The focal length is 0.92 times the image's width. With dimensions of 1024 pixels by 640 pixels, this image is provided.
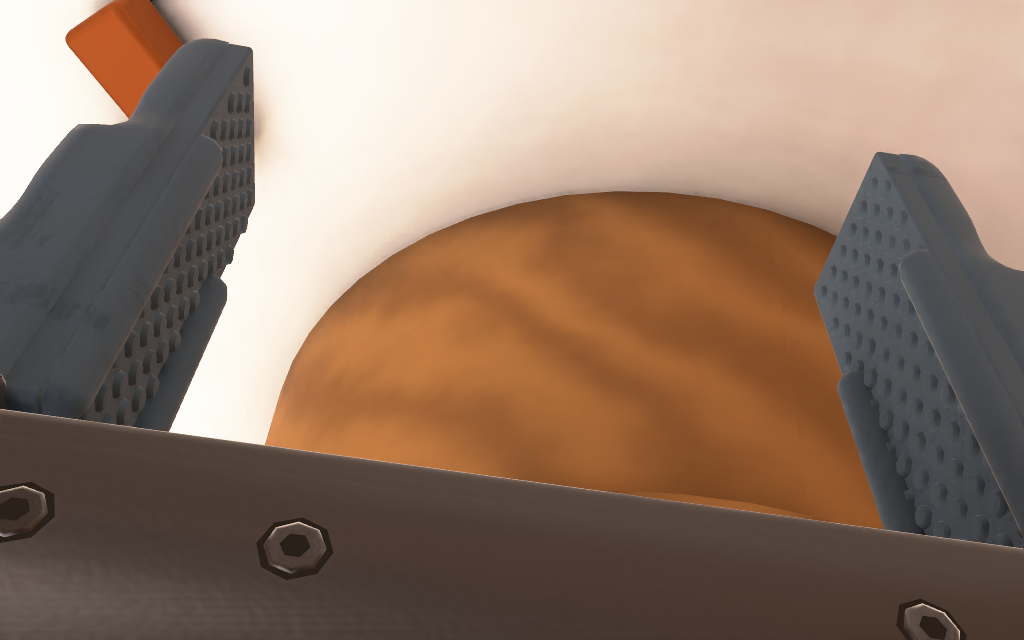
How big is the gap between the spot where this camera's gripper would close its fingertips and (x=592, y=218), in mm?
133

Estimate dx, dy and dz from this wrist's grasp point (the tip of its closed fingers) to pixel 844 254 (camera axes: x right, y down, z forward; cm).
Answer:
(4.6, 1.2, 0.0)

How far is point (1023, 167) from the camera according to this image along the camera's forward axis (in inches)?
10.89

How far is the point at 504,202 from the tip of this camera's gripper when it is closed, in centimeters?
15.0

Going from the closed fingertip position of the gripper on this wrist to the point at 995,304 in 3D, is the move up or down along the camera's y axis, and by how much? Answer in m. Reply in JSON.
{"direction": "down", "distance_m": 0.021}

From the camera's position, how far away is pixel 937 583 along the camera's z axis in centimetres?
6.8

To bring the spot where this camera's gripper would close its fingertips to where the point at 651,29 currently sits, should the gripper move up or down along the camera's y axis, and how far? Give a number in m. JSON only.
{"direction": "up", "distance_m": 0.058}

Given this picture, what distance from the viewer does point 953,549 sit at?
0.232 feet

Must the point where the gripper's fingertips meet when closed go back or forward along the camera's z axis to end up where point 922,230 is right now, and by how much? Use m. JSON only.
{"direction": "back", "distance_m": 0.023}

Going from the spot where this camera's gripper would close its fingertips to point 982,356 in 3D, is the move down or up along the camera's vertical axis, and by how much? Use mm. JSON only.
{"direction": "down", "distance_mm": 27}

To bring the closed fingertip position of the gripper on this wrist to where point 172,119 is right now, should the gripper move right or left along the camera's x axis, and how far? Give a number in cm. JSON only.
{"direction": "left", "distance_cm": 5.0}

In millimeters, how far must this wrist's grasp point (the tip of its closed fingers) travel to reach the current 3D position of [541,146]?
140

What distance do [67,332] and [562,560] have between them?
53 millimetres

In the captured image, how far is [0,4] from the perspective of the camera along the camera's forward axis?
27.9cm

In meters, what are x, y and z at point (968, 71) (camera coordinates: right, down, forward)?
(0.126, -0.069, 0.262)

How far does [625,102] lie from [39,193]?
0.656 ft

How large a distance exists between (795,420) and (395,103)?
14.8cm

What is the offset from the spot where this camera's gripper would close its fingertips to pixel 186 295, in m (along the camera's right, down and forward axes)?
(-0.049, 0.020, -0.028)

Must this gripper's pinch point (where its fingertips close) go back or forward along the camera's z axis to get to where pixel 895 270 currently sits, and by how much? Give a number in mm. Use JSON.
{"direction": "back", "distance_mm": 18}

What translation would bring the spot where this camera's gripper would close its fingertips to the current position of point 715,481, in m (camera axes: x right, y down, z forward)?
(0.038, 0.058, 0.056)
